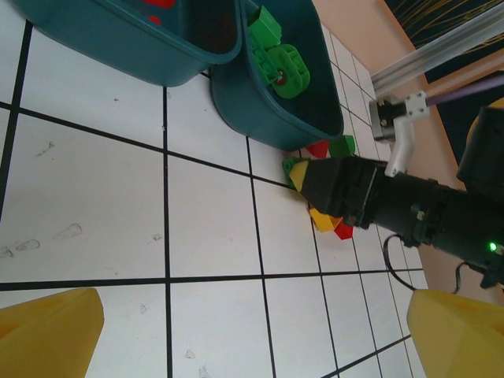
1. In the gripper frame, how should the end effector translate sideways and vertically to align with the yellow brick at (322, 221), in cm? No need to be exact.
Shift 8 cm to the right and 12 cm down.
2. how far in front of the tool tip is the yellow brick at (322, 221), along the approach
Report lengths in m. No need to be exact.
0.24 m in the pointing direction.
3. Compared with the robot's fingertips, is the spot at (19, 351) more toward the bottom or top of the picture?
The spot at (19, 351) is closer to the bottom edge than the robot's fingertips.
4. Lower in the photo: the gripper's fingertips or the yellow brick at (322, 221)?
The gripper's fingertips are lower in the photo.
